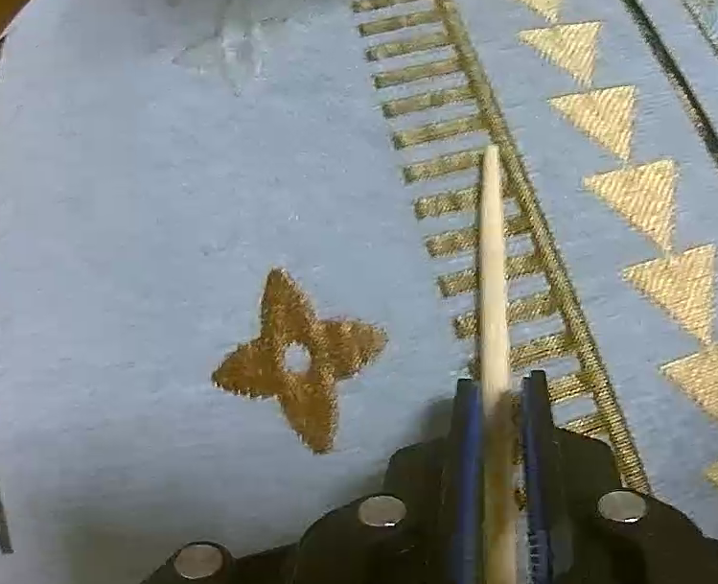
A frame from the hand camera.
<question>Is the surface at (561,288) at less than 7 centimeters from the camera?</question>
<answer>no</answer>
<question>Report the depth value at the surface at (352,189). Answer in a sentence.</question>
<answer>Its depth is about 15.4 centimeters.</answer>
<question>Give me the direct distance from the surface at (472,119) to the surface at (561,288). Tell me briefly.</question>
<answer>Close to 5.4 centimeters.</answer>
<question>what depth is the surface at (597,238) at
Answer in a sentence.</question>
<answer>It's 14.1 centimeters away.</answer>
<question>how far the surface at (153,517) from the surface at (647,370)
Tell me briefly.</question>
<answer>Looks like 12.9 centimeters.</answer>
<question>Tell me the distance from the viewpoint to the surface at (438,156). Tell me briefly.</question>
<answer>15.4 centimeters from the camera.</answer>
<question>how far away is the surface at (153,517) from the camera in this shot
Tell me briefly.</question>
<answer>About 13.7 centimeters.</answer>
